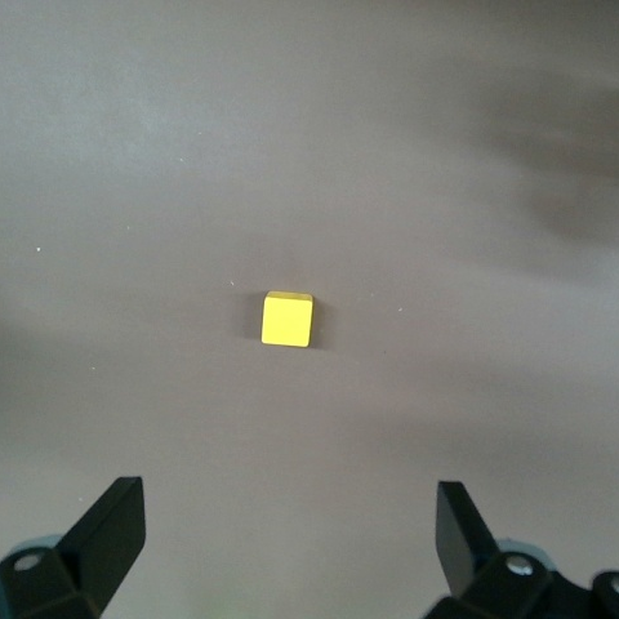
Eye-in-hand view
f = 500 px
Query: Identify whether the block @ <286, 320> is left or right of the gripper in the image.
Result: left
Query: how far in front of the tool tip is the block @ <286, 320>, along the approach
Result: 36.2 centimeters
